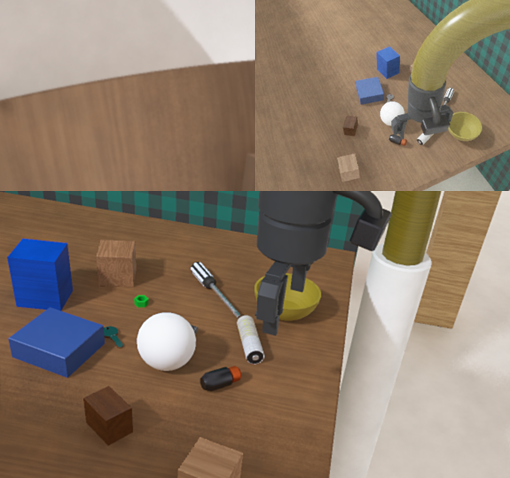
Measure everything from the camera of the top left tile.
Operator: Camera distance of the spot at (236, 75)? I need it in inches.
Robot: Close to 8.5 inches.
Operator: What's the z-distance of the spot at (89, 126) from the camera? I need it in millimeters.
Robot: Somewhere near 196 millimeters.
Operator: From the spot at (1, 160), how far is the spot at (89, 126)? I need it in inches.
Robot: It comes to 2.9 inches.
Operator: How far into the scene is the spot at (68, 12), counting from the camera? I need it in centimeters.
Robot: I'd estimate 89.1 centimeters.
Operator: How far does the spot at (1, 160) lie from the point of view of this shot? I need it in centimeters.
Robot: Its depth is about 18.4 centimeters.
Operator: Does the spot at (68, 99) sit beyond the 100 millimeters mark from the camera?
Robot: Yes
